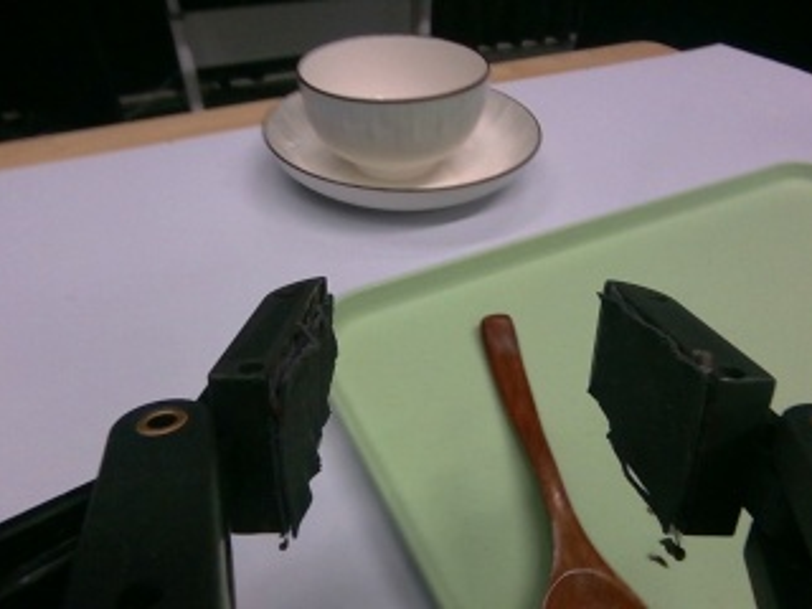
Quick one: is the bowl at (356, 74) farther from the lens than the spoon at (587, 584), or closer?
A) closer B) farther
B
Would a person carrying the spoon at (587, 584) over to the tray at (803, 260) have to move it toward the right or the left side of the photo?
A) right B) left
A
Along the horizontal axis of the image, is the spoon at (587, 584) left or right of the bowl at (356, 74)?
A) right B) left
A
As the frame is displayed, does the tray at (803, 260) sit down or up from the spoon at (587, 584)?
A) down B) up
B
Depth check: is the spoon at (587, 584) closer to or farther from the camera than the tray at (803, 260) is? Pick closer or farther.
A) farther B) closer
B
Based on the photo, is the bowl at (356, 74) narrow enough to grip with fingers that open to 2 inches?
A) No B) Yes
A
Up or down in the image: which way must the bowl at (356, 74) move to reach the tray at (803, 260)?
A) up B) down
B
